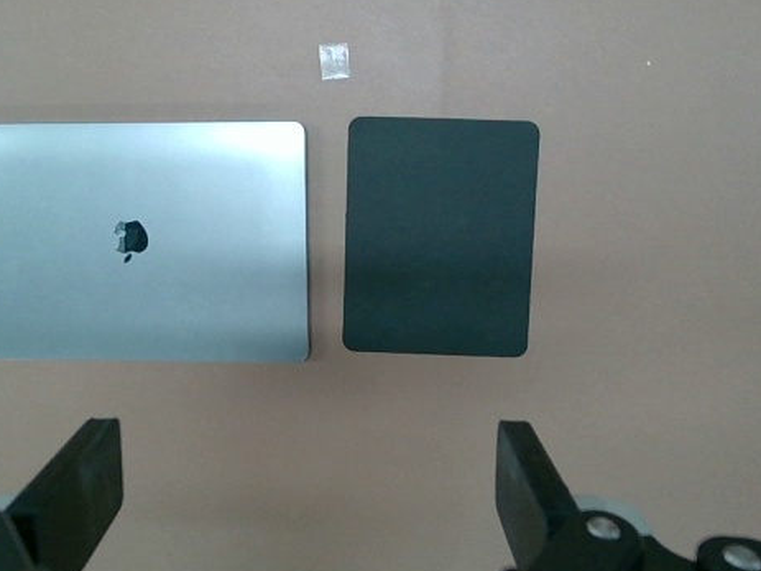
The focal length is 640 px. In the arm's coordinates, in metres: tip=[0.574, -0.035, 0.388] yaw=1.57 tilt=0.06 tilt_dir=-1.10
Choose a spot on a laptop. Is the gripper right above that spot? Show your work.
Laptop: at (127, 241)
Where the gripper would land: (364, 212)
Gap right in the image ≈ -0.210 m
Gap up in the image ≈ -0.021 m
Image right, in the arm's axes = (cos(yaw), sin(yaw)) = (cos(1.57), sin(1.57)) = (0.001, 1.000)
Image up, in the arm's axes = (-sin(yaw), cos(yaw)) = (-1.000, 0.001)
Move = gap right × image right + gap up × image up = -0.210 × (0.001, 1.000) + (-0.021) × (-1.000, 0.001) = (0.021, -0.210) m
New position = tip + move = (0.574, -0.035) + (0.021, -0.210) = (0.595, -0.245) m
Length of the move = √(0.021² + (-0.210)²) = 0.211 m
Lined up (within 0.02 m)? 0.211 ≥ 0.02, so no
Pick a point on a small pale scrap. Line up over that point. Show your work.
Small pale scrap: at (332, 55)
Where the gripper would land: (364, 212)
Gap right in the image ≈ -0.024 m
Gap up in the image ≈ 0.136 m
Image right, in the arm's axes = (cos(yaw), sin(yaw)) = (cos(1.57), sin(1.57)) = (0.001, 1.000)
Image up, in the arm's axes = (-sin(yaw), cos(yaw)) = (-1.000, 0.001)
Move = gap right × image right + gap up × image up = -0.024 × (0.001, 1.000) + 0.136 × (-1.000, 0.001) = (-0.136, -0.024) m
New position = tip + move = (0.574, -0.035) + (-0.136, -0.024) = (0.438, -0.059) m
Length of the move = √((-0.136)² + (-0.024)²) = 0.138 m
Lined up before moving (within 0.02 m)? 0.138 ≥ 0.02, so no
